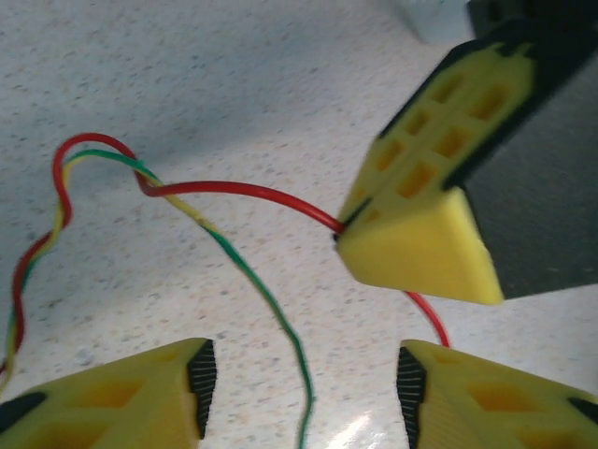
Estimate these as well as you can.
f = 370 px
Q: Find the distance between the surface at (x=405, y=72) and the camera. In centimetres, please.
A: Around 39.0 cm
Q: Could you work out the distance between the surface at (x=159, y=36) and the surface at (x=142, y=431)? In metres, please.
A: Around 0.287 m
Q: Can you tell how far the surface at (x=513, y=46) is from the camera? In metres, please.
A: Around 0.086 m
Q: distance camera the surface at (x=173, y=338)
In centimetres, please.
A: Around 20.9 cm
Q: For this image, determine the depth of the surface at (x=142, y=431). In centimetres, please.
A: Around 5.6 cm
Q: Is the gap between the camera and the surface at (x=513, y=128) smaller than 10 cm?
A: Yes
